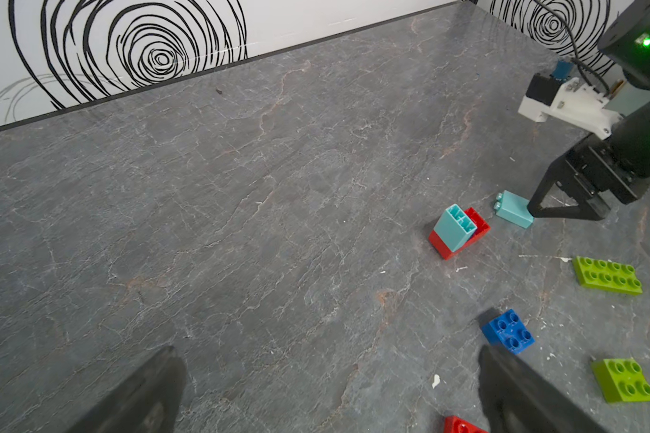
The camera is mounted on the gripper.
**Question:** For the small lime brick at (620,377) to end up horizontally centred in the image, which way sideways does it need to move?
**Answer:** Left.

**Question:** Taking the small lime brick at (620,377) as the fixed target, in which direction, right or left, must the light blue block at (454,228) travel within the frame?
**Answer:** Right.

**Question:** Tell me whether the small lime brick at (620,377) needs to go down or up in the image to reach the light blue block at (454,228).
**Answer:** Up.

